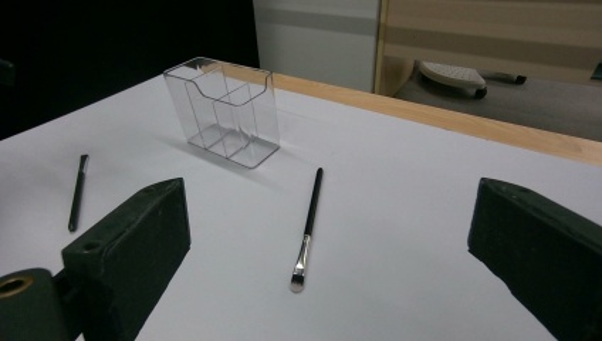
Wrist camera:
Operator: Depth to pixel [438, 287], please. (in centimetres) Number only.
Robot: 24.1
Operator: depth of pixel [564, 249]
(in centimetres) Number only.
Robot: 6.4
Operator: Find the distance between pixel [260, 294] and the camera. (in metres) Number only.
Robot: 0.246
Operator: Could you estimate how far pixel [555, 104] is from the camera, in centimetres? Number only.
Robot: 164.7
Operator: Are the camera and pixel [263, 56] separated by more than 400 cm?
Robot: No.
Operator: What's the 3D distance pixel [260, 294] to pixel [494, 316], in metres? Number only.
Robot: 0.174
